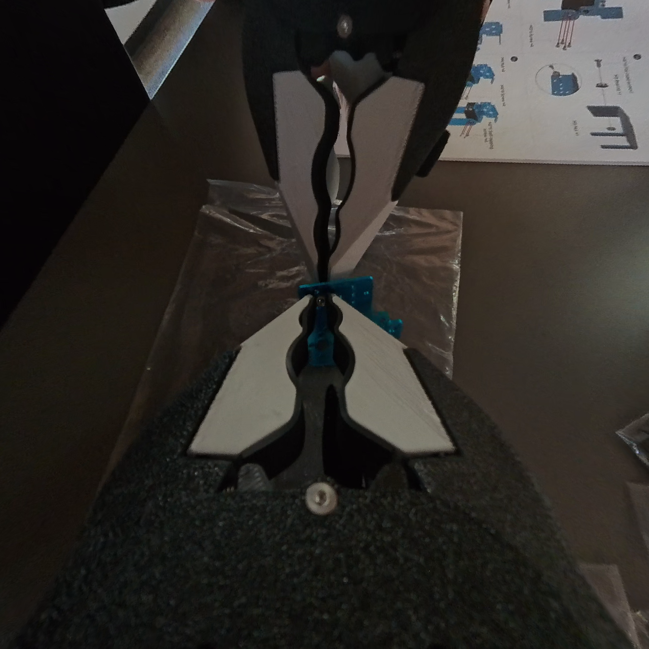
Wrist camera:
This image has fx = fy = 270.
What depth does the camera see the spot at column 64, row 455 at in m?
0.152
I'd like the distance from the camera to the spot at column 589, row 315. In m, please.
0.158
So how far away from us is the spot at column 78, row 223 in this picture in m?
0.197
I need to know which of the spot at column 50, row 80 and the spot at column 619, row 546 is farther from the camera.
spot at column 50, row 80
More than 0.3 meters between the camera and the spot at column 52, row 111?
no
